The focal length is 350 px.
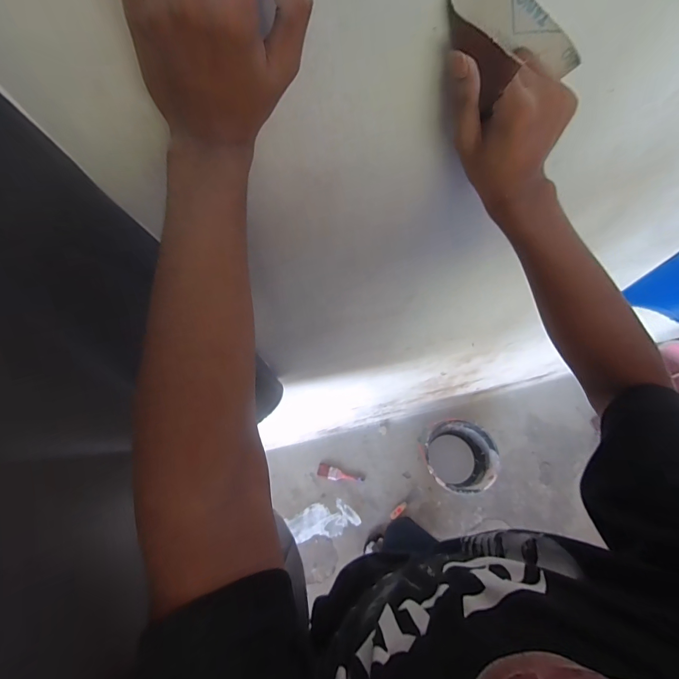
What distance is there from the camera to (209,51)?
0.206 m

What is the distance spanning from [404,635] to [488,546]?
173 mm

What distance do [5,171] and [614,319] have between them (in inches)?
23.18

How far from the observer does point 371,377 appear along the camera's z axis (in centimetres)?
102.0

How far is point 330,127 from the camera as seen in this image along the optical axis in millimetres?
315

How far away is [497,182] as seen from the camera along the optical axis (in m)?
0.321

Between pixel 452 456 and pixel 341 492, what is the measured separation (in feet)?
1.653

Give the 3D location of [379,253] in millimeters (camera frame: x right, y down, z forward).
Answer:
(56, -121, 490)

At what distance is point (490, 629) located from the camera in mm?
255

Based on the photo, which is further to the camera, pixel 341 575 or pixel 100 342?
pixel 341 575

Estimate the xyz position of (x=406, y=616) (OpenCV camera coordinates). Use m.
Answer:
(0.059, 0.245, 0.311)

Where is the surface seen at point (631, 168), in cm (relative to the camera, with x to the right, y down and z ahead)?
(40.4, -23.6, 48.0)

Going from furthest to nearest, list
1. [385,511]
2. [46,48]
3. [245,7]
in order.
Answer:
[385,511]
[46,48]
[245,7]

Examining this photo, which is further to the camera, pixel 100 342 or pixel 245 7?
pixel 100 342

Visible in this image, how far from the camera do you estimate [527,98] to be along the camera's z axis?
26.4 centimetres

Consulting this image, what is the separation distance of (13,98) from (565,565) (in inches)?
22.33

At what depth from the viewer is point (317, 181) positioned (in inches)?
14.09

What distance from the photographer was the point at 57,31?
22.2cm

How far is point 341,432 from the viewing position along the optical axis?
1.588 meters

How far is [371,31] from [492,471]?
145.5 centimetres

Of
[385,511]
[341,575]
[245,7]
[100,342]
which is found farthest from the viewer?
[385,511]

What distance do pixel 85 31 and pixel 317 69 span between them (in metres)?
0.154

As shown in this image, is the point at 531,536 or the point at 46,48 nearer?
the point at 46,48
